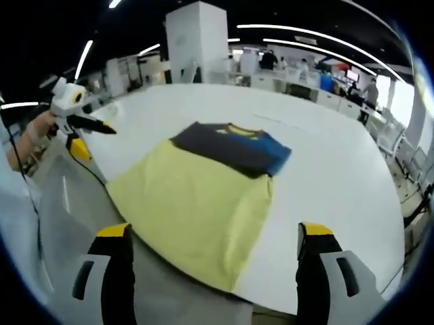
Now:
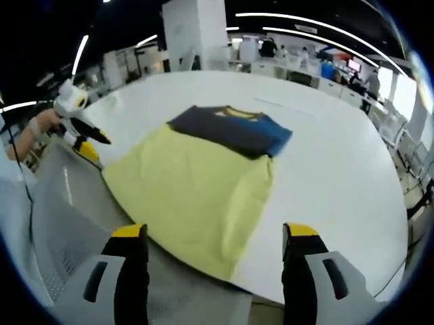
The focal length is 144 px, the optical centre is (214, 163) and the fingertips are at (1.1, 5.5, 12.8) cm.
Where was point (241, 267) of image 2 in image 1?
[243, 280]
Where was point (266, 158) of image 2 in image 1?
[266, 177]
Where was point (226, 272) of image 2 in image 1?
[228, 284]
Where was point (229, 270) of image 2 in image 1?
[231, 282]
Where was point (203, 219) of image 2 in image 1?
[205, 235]
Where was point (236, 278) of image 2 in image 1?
[238, 290]
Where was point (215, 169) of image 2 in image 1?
[217, 188]
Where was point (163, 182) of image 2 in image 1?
[166, 199]
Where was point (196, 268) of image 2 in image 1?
[198, 279]
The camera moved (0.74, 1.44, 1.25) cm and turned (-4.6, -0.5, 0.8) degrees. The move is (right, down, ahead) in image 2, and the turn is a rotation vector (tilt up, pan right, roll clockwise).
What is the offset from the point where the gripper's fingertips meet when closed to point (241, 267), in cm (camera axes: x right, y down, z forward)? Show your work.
In image 1: (243, 280)
Lens distortion: too large to triangulate
Depth ~ 15.1 cm
Right of the camera ~ 3.6 cm
Down from the camera ~ 13.8 cm
From the fingertips = (right, down, depth) - fingertips = (3.6, 13.8, 15.1) - (1.1, 5.5, 12.8) = (2.5, 8.3, 2.3) cm
Is that point where the fingertips would close? no
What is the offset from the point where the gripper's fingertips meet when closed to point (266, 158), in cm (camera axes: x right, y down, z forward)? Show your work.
In image 1: (266, 177)
Lens distortion: small
Without the rotation = (266, 177) rotated by (4.6, 0.5, -0.8) degrees = (267, 165)
Disparity in y = 165 - 158 = 7 px, too small to triangulate
Depth ~ 27.6 cm
Right of the camera ~ 10.4 cm
Down from the camera ~ -1.0 cm
From the fingertips = (right, down, depth) - fingertips = (10.4, -1.0, 27.6) - (1.1, 5.5, 12.8) = (9.3, -6.5, 14.8) cm
Is that point where the fingertips would close? no
